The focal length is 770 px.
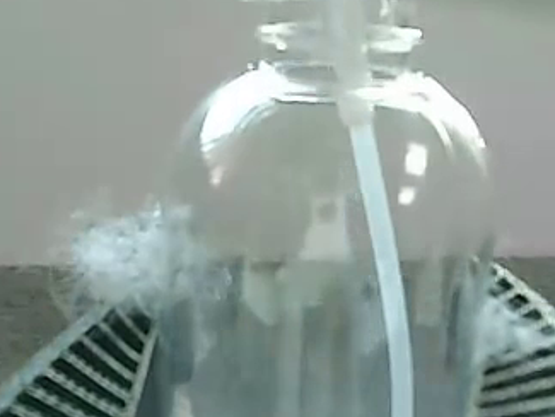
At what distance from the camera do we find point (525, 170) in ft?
2.011

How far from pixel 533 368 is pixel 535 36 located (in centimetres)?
51.5

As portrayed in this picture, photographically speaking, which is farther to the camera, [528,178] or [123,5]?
[528,178]

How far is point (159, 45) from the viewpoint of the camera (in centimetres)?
46.2

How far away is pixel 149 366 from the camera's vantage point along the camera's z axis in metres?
0.107

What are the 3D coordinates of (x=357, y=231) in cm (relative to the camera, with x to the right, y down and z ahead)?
(0.9, 0.3, 9.0)

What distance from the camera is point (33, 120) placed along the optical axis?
0.449 metres

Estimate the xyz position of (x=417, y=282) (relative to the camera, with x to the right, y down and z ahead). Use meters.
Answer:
(0.017, 0.009, 0.095)

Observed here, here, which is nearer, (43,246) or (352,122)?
(352,122)

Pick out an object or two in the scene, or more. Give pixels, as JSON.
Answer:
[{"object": "bottle", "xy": [311, 252]}]

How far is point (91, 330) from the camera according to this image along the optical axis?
0.113 m

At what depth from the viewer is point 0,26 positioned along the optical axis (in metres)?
0.421

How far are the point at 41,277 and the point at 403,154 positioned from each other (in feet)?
1.378

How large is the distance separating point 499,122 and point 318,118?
52.6 cm

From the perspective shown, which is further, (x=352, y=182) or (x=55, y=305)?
(x=55, y=305)

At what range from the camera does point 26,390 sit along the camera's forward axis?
9.9 cm

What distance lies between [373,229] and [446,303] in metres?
0.015

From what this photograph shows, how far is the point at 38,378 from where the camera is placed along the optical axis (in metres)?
0.102
